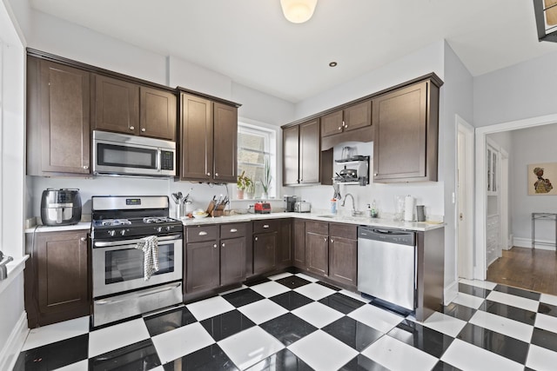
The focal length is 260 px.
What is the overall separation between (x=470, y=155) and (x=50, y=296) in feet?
16.9

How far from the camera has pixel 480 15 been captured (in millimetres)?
2549

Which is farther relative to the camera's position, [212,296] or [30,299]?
[212,296]

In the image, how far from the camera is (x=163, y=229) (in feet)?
8.89

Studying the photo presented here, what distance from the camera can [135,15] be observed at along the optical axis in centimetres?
261

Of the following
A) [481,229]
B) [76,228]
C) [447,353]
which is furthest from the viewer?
[481,229]

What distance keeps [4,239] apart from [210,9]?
268 cm

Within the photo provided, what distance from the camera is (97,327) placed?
231cm

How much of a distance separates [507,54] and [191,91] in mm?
3970

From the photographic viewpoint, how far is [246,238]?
340 centimetres

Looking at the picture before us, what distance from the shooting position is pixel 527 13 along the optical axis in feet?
8.25

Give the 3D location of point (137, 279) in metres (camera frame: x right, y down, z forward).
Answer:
(-1.39, 0.93, 2.56)

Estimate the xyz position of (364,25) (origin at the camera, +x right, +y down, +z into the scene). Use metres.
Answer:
(0.90, -1.68, 2.72)

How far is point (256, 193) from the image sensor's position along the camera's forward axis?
4.44m

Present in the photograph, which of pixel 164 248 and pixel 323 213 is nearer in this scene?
pixel 164 248

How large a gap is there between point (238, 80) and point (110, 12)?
1.80 m

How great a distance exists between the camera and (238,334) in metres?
2.23

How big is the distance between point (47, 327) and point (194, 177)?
1.93 metres

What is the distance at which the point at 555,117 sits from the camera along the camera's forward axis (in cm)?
310

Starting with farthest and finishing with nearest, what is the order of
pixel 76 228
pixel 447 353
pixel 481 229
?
pixel 481 229 > pixel 76 228 > pixel 447 353

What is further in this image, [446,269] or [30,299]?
[446,269]

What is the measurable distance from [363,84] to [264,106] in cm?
165

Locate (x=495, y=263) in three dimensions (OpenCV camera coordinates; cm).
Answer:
(371, 134, 443)
